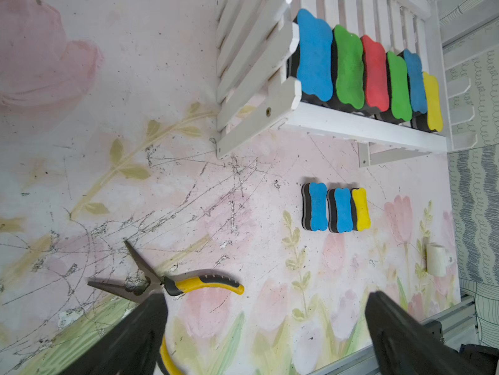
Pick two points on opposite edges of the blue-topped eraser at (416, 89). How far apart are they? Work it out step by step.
True span ~ 7.1 cm
Endpoints: (410, 51), (421, 113)
Apparent span = sqrt((421 - 410)**2 + (113 - 51)**2) = 63 px
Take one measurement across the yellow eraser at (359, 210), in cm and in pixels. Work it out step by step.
True span ~ 6.9 cm
Endpoints: (356, 189), (362, 229)
Apparent span = sqrt((362 - 356)**2 + (229 - 189)**2) = 40 px
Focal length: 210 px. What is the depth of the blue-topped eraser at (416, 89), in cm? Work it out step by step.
Distance = focal length * true span / apparent span = 210 * 7.1 / 63 = 23.7 cm
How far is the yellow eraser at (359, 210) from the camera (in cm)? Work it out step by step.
Distance = focal length * true span / apparent span = 210 * 6.9 / 40 = 36.2 cm
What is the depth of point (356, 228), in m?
0.375
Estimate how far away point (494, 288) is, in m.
0.567
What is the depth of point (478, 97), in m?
0.615
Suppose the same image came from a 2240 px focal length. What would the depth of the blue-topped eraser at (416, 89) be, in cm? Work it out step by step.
Distance = focal length * true span / apparent span = 2240 * 7.1 / 63 = 252.4 cm
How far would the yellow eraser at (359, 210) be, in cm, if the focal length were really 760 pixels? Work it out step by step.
Distance = focal length * true span / apparent span = 760 * 6.9 / 40 = 131.1 cm
